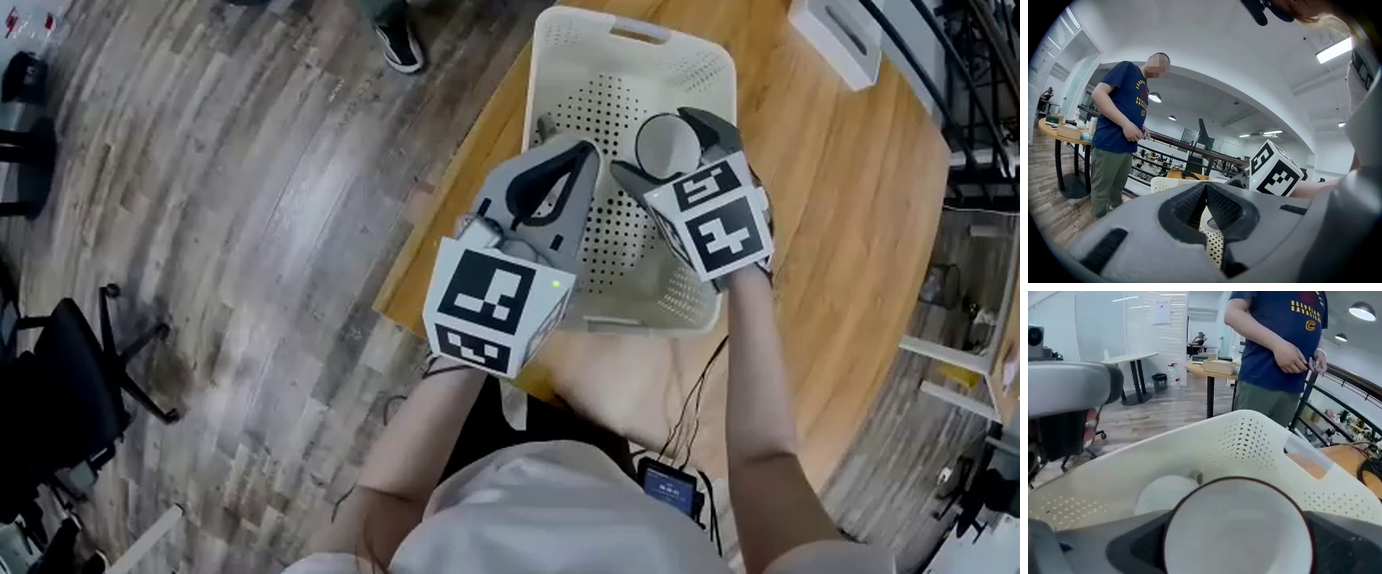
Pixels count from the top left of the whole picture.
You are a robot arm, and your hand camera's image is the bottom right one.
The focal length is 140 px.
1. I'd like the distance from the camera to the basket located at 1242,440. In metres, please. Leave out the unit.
0.24
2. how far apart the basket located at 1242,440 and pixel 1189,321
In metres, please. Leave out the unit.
4.94
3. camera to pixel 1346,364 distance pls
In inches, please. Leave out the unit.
135
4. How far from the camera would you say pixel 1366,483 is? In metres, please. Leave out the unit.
0.21
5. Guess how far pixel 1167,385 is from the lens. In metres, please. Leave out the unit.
2.75
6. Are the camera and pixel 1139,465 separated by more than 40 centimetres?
no
